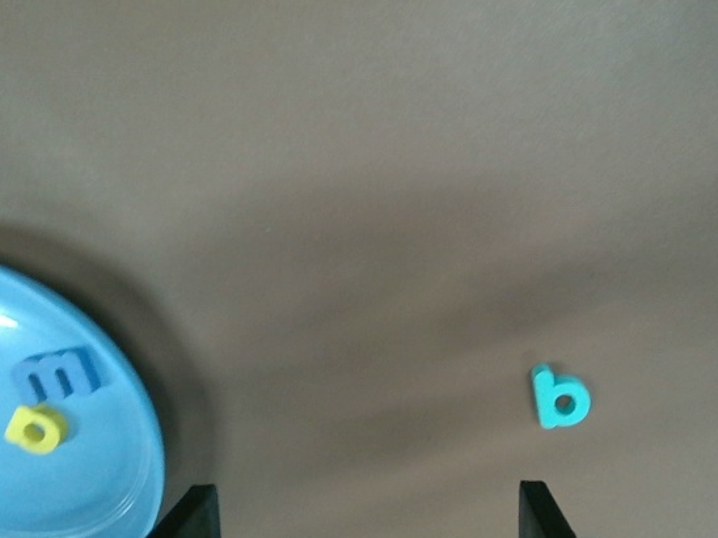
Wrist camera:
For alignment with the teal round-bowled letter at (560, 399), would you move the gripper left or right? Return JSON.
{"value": "right"}

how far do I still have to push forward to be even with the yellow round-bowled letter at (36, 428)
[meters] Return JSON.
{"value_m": 0.092}

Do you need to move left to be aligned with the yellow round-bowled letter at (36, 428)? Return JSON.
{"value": true}

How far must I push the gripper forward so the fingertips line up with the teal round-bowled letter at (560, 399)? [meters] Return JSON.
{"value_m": 0.085}

